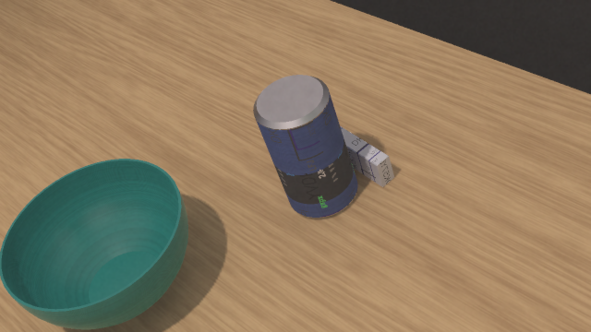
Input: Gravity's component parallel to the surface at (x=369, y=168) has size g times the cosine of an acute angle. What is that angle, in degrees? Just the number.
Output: 0
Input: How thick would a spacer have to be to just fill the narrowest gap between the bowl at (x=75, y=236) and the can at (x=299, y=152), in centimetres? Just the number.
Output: 8.4
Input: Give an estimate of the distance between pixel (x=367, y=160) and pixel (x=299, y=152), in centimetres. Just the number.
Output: 8.5
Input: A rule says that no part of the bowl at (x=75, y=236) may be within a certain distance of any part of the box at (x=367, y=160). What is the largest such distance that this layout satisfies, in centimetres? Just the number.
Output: 15.1
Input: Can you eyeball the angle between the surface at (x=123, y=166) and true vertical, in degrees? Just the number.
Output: 3
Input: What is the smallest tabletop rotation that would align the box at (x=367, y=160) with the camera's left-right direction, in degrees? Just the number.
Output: 50
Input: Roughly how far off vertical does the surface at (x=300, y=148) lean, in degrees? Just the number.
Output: 0
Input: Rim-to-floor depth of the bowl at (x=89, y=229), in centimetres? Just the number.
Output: 7.8
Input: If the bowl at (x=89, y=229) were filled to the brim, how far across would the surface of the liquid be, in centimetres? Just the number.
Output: 16.1
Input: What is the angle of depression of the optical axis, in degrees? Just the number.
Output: 44
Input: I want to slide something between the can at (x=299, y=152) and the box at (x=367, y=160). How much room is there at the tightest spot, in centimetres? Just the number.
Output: 0.6
